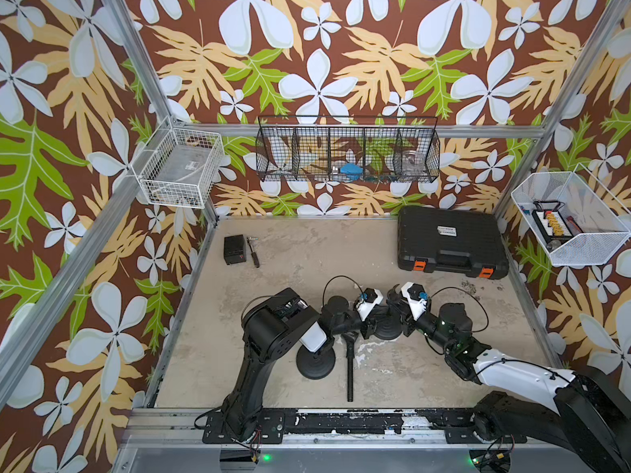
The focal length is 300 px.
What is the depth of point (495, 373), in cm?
57.7
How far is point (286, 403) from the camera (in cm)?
80.0
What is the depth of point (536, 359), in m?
0.875
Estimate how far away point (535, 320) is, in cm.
100.0
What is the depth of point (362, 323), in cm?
83.6
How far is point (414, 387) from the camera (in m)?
0.828
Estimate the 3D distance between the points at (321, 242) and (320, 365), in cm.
47.1
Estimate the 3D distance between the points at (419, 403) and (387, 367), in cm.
12.0
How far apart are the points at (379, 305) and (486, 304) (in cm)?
38.9
